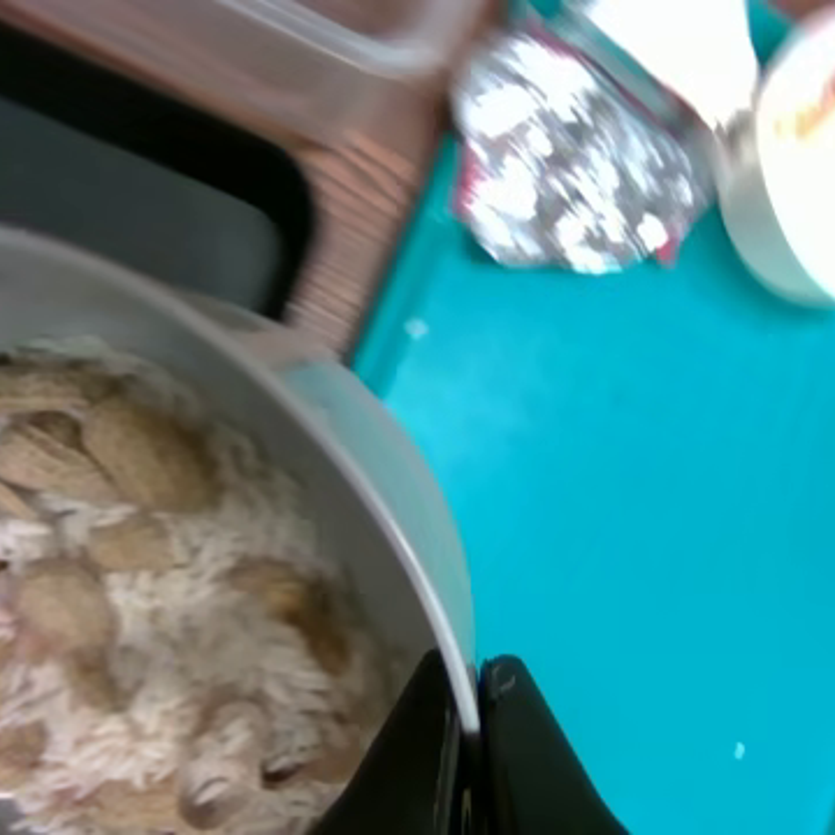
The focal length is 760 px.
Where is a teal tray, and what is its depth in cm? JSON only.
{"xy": [710, 451], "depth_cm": 32.8}
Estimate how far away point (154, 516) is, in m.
0.11
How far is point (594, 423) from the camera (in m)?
0.31
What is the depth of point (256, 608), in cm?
11.6
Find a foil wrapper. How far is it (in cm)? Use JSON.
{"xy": [587, 186], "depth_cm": 27.7}
